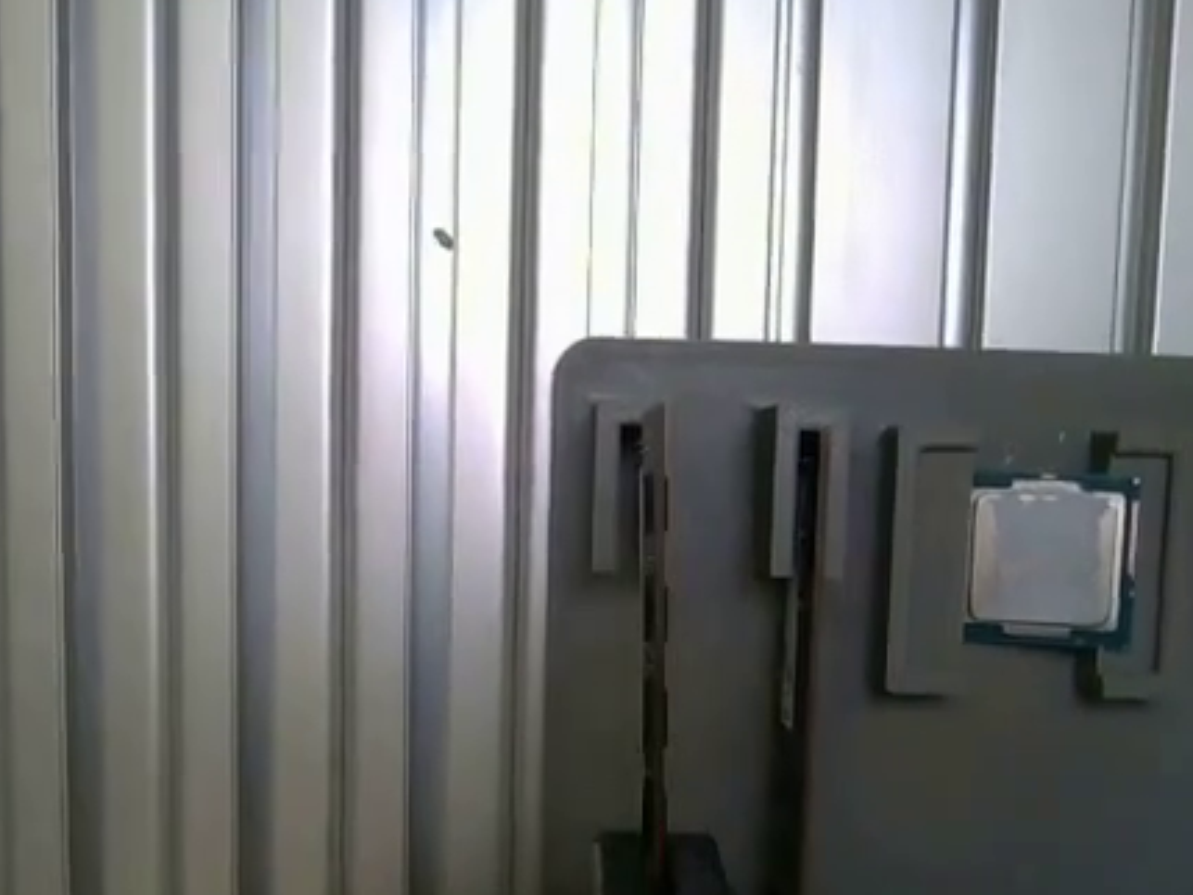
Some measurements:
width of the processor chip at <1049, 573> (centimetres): 3
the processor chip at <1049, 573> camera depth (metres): 0.24
